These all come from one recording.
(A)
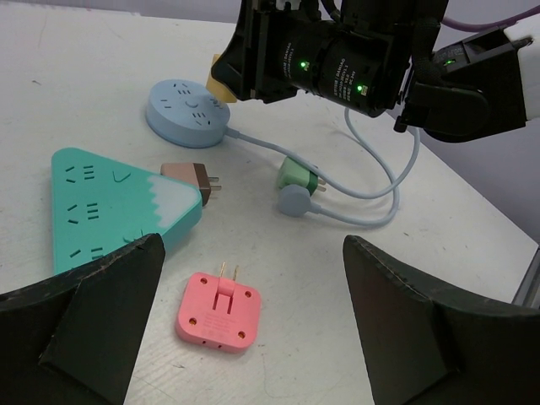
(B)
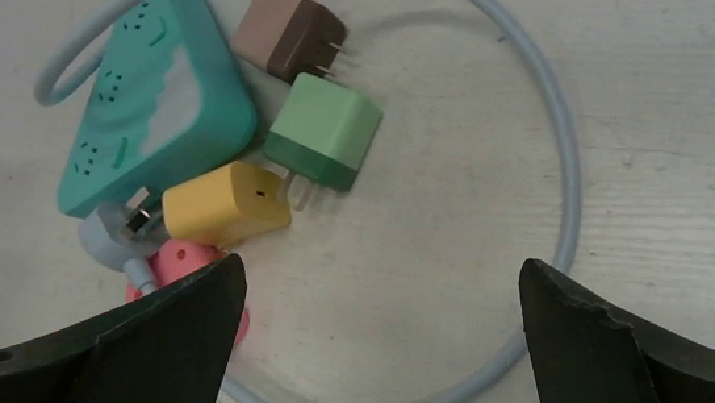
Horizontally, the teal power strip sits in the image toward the left.
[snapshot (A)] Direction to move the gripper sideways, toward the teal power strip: left.
